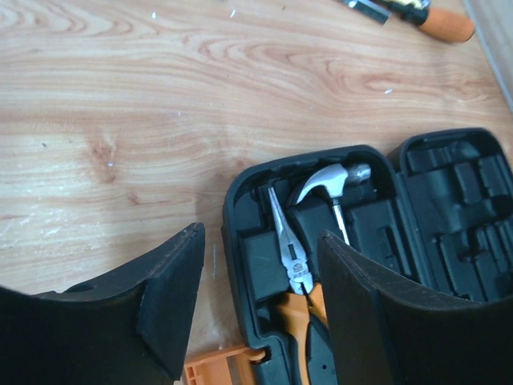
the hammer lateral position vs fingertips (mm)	52 right
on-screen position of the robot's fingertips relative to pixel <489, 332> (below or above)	above
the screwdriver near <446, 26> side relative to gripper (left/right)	right
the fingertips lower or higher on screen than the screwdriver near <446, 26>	lower
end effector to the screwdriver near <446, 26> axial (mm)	281
